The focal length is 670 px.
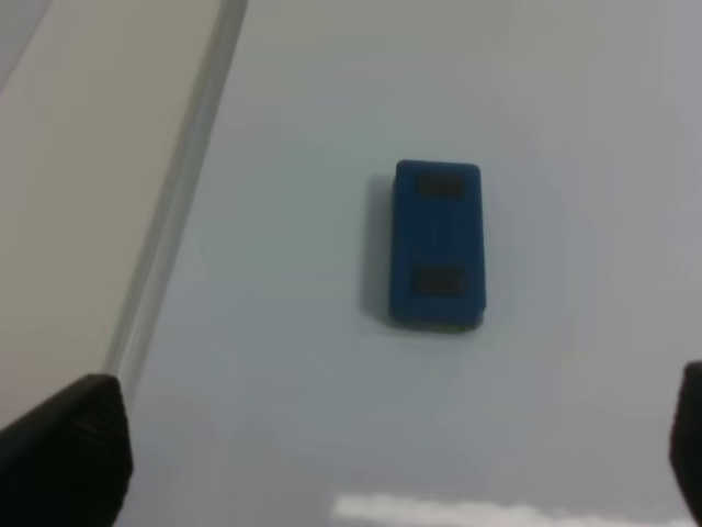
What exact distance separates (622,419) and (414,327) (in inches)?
4.78

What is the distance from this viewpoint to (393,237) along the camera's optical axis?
0.39m

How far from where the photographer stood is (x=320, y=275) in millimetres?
408

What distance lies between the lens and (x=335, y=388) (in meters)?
0.37

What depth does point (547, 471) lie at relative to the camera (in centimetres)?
34.8

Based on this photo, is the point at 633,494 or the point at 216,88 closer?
the point at 633,494

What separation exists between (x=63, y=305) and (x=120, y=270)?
3.7 centimetres

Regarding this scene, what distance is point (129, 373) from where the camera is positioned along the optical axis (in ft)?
1.22

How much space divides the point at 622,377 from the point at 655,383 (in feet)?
0.06

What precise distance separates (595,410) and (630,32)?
11.64 inches

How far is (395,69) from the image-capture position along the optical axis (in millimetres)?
484

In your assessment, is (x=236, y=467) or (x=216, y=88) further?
(x=216, y=88)

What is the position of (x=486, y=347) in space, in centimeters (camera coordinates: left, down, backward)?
(-7.8, 5.0, -38.4)

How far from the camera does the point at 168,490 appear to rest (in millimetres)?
341

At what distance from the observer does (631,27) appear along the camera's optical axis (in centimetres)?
50.5

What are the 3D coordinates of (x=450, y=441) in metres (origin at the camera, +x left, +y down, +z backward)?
(-0.053, 0.097, -0.355)

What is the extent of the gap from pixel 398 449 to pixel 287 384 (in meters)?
0.07

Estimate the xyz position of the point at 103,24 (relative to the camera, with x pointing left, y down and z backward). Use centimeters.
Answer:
(18.7, -17.8, -51.1)

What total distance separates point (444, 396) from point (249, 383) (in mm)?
108

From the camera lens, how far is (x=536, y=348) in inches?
15.08
